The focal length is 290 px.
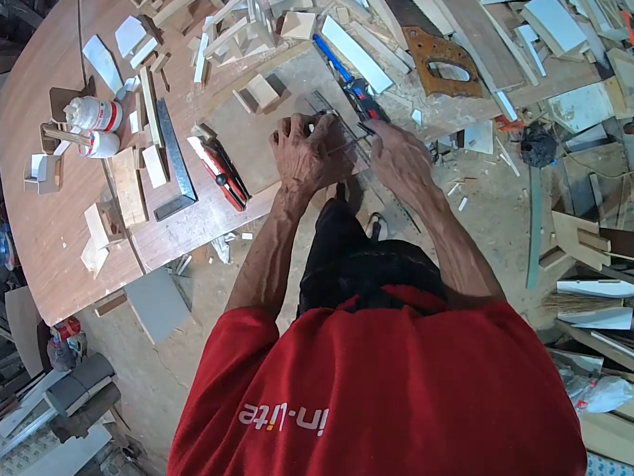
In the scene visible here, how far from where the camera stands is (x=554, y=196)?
3.668 feet

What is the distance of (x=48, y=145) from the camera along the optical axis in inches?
21.22

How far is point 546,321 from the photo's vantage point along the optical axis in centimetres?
125.1

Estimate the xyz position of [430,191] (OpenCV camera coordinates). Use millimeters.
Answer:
(148, -60, 354)

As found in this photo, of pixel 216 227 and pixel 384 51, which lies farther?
pixel 216 227

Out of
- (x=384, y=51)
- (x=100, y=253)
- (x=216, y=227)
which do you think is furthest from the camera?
(x=100, y=253)

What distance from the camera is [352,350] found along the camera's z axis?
10.25 inches

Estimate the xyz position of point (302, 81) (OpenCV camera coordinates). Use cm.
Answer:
(-2.3, -27.6, 45.9)

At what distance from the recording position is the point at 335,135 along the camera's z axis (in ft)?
1.515

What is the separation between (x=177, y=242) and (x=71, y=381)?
2088 mm

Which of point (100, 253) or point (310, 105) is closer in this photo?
point (310, 105)

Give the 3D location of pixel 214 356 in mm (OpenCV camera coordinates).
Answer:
(-120, 140, 307)

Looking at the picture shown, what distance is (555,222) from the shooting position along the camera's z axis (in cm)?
111.4

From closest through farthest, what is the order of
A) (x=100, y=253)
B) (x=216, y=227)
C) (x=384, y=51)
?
(x=384, y=51) → (x=216, y=227) → (x=100, y=253)

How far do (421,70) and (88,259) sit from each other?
917 millimetres

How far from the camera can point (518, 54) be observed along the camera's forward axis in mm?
386

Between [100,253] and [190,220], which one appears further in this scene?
[100,253]

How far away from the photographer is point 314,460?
15.6 centimetres

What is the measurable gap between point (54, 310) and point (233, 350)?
987 millimetres

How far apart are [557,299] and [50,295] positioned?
95.63 inches

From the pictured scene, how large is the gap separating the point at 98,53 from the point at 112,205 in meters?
0.451

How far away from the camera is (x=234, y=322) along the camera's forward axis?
0.354 metres

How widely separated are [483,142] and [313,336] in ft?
3.876
